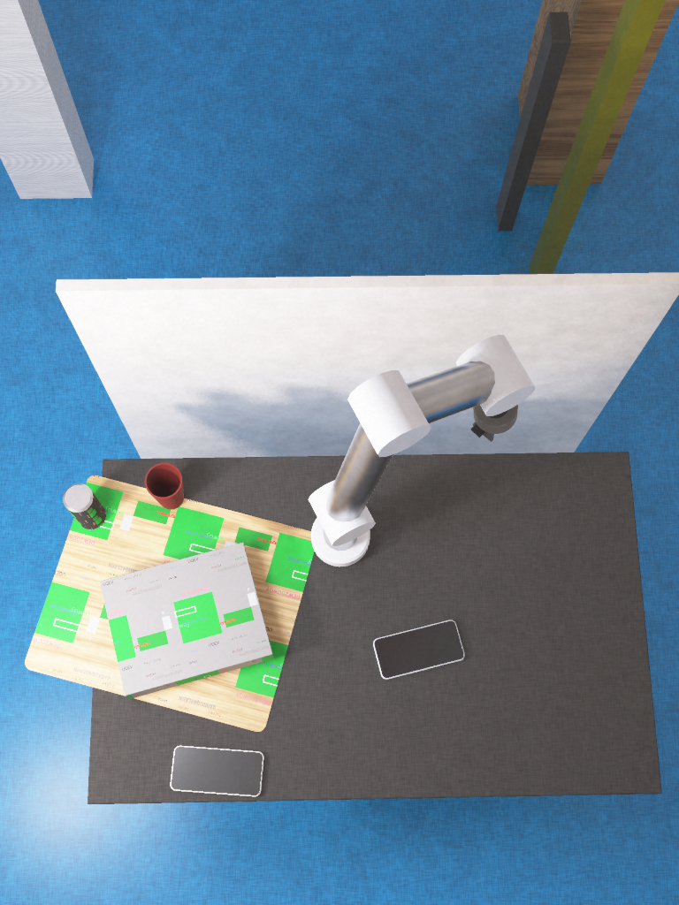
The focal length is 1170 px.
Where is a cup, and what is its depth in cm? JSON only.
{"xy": [165, 485], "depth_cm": 218.6}
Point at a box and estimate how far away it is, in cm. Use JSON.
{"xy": [186, 620], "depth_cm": 206.8}
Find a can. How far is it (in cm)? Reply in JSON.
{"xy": [84, 505], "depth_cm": 205.0}
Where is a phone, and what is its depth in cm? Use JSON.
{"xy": [418, 650], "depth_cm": 210.7}
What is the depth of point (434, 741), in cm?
206.7
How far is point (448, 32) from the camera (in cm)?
329.5
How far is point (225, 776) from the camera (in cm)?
203.7
